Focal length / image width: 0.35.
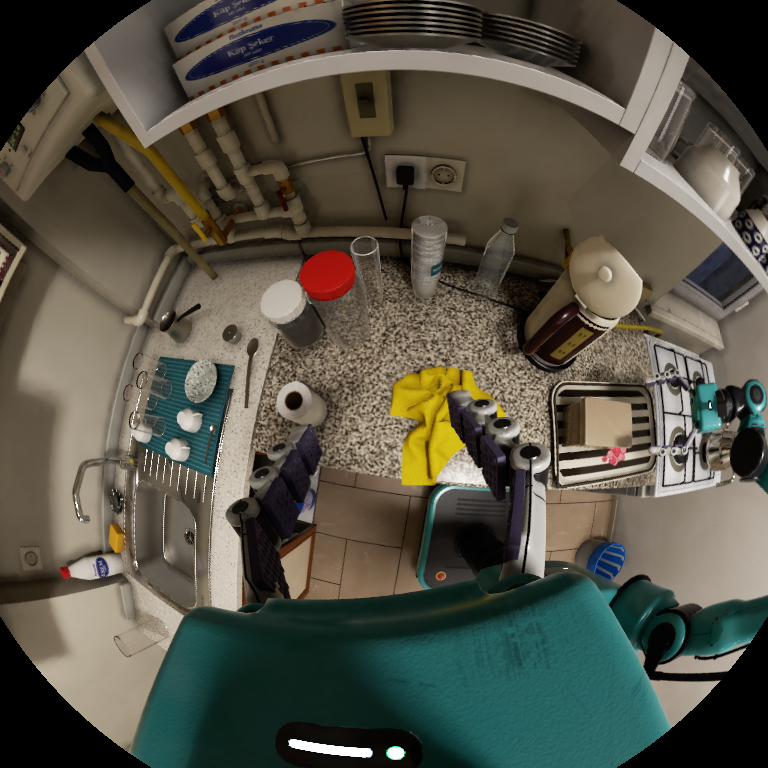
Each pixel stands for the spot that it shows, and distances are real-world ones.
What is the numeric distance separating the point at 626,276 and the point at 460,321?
398 mm

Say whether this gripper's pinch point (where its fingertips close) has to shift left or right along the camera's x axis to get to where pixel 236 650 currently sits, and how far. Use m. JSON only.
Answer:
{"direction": "left", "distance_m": 0.024}

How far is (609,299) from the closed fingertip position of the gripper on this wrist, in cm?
40.6

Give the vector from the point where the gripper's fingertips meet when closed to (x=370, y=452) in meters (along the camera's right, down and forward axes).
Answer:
(-0.027, 0.113, 0.400)

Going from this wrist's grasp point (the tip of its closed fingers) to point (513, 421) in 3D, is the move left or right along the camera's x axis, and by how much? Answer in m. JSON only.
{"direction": "right", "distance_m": 0.055}

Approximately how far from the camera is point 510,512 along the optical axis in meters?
0.065

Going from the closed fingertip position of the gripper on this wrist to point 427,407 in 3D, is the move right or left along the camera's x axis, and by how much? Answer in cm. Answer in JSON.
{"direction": "right", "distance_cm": 8.5}

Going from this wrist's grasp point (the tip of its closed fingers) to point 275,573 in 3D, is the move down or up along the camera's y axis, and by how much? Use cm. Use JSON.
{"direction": "down", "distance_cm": 3.3}

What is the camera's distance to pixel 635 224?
35.2 centimetres

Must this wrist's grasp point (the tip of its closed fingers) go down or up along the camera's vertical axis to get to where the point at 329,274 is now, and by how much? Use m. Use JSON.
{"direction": "up", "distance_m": 0.205}

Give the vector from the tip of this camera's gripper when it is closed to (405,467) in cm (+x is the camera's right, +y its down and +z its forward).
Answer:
(4.5, 14.1, 38.5)

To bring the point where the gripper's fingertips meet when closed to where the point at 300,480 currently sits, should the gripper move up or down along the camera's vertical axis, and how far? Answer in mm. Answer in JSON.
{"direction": "down", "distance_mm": 19}

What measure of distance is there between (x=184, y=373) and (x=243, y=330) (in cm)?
22.4

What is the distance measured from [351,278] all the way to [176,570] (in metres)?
1.097

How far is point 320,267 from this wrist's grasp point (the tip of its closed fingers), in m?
0.361

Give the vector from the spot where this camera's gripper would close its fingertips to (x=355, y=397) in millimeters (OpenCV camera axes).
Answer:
(-61, 0, 435)

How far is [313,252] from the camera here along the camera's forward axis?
692mm

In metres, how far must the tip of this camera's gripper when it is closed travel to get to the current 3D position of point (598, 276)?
0.386

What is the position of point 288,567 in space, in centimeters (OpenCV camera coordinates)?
(-38.8, 74.5, 87.5)

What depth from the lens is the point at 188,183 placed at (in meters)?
0.428
